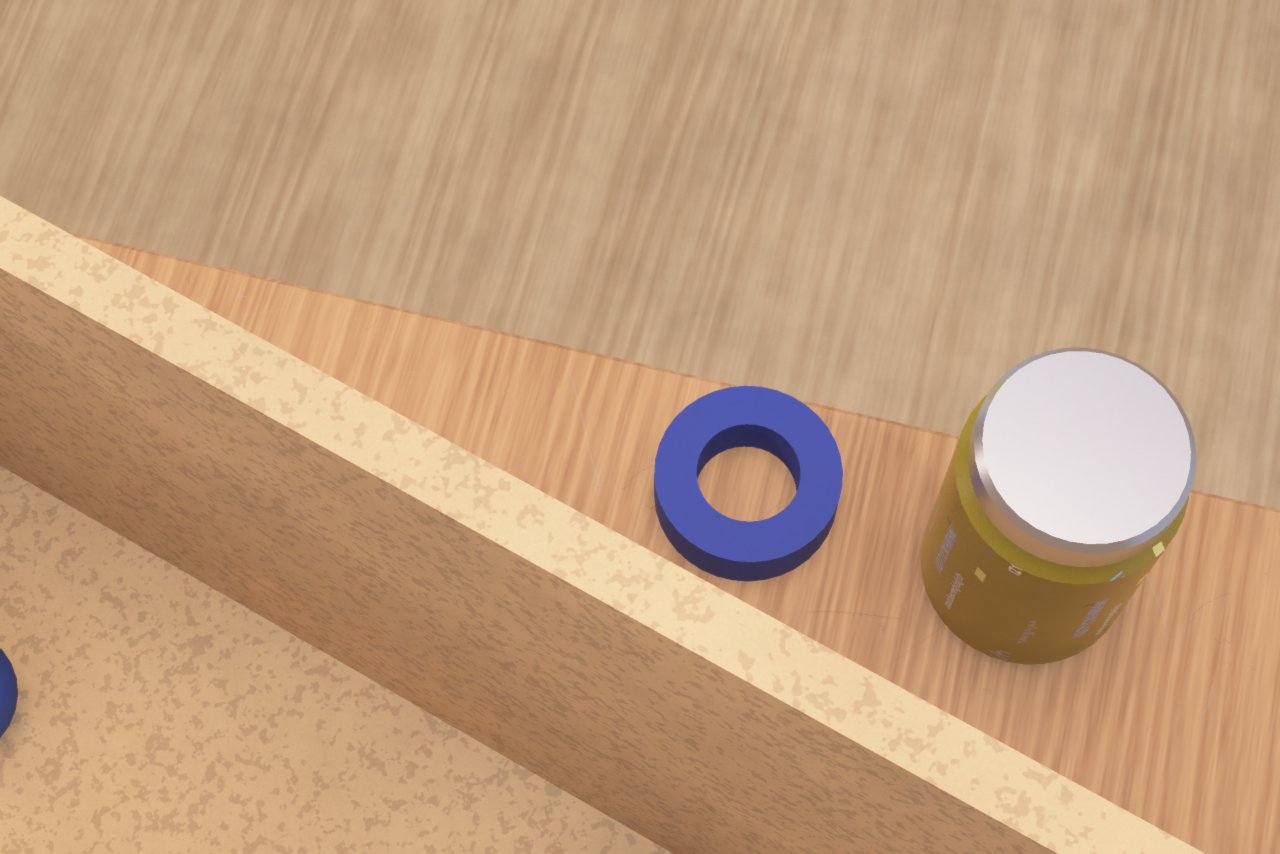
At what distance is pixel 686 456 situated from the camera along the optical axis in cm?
64.5

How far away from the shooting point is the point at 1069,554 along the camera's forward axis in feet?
1.793

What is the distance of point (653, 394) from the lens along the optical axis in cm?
67.3

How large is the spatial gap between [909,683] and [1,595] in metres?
0.280

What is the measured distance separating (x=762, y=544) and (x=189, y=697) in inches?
7.06

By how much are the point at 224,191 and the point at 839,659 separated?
1166mm

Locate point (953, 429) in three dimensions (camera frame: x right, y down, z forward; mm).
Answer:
(215, 2, 1436)

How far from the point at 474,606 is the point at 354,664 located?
158 mm

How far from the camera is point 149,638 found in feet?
2.100

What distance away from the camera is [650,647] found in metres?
0.428

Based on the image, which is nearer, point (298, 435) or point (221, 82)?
point (298, 435)

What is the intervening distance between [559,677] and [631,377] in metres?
0.195

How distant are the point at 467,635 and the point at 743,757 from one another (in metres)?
0.082

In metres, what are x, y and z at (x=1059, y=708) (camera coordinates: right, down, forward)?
(0.127, 0.085, 0.634)

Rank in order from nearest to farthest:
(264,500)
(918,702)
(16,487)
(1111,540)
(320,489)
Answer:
1. (918,702)
2. (320,489)
3. (264,500)
4. (1111,540)
5. (16,487)

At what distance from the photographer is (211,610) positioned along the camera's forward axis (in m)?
0.643

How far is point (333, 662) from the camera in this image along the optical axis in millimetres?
637

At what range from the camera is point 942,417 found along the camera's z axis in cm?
143.9

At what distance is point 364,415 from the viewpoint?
0.433 m

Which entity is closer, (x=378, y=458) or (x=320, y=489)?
(x=378, y=458)

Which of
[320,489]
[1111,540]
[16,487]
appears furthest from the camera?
[16,487]

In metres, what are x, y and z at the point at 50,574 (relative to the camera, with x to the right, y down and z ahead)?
(-0.182, 0.046, 0.648)

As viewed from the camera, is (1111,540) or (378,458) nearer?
(378,458)
